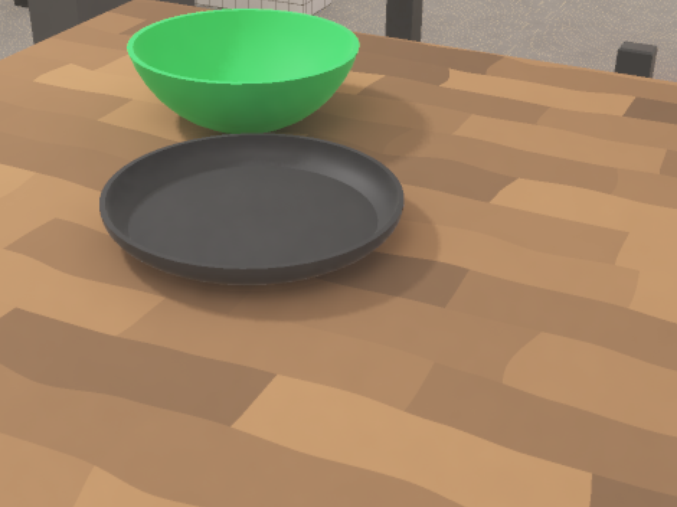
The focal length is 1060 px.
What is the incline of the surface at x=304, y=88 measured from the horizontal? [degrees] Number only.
68
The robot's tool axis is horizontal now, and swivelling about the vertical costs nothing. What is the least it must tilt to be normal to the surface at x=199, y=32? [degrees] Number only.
24
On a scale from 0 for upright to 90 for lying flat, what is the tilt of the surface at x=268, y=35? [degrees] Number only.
27
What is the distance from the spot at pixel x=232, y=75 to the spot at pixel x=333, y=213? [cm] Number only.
17.1
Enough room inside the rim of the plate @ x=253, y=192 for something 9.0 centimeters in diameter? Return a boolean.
True
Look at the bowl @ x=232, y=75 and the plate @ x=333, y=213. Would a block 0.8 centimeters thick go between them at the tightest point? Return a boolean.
True
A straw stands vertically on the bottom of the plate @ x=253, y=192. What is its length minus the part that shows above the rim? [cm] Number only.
1.2
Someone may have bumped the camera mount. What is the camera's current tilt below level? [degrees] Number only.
29
